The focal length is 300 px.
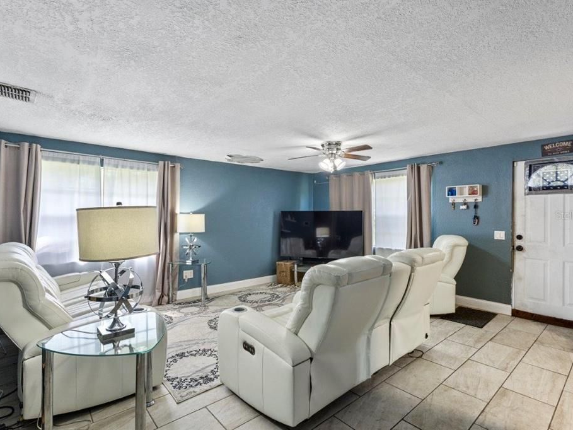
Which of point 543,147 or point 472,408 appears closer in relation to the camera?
point 472,408

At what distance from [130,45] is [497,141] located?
439 centimetres

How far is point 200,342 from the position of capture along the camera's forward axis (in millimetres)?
3268

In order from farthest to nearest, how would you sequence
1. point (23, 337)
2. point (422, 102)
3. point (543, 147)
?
point (543, 147), point (422, 102), point (23, 337)

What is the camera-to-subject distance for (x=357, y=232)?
5567 mm

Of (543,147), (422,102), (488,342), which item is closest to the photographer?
(422,102)

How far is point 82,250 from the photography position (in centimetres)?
154

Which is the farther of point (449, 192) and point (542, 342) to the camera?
point (449, 192)

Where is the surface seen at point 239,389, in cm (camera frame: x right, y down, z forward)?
(-34, 128, 220)

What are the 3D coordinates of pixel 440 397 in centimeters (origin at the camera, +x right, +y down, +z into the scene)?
(117, 139, 231)

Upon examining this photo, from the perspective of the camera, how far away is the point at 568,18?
4.96 feet

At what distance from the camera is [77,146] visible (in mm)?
3954

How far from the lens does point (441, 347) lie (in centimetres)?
318

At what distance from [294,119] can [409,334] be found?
91.3 inches

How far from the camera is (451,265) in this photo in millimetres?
4225

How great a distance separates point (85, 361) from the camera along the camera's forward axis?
2059mm

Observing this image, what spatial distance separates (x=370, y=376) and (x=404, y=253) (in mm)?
1015

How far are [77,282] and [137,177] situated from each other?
64.8 inches

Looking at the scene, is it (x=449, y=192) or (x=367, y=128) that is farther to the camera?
(x=449, y=192)

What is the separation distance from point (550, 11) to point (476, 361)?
2797mm

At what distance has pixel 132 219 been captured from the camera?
1.59 m

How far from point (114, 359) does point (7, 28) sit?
84.0 inches

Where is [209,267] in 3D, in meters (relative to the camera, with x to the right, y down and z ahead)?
(-1.35, 0.91, 5.24)
